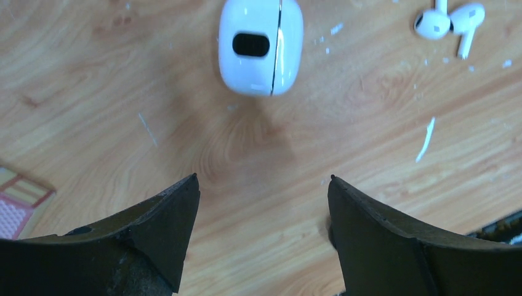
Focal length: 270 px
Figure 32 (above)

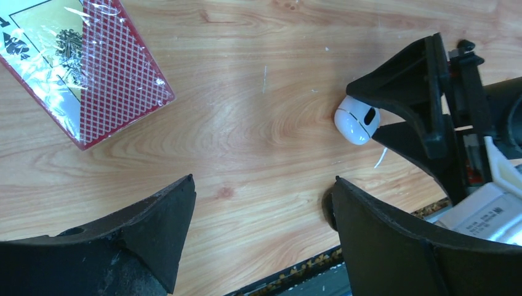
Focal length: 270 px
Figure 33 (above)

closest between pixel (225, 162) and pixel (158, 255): pixel (158, 255)
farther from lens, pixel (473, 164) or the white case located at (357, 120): white case located at (357, 120)
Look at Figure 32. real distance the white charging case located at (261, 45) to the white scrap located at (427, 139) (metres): 0.143
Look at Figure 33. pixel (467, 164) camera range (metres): 0.186
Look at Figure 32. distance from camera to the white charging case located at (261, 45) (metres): 0.135
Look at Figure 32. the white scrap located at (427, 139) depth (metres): 0.196
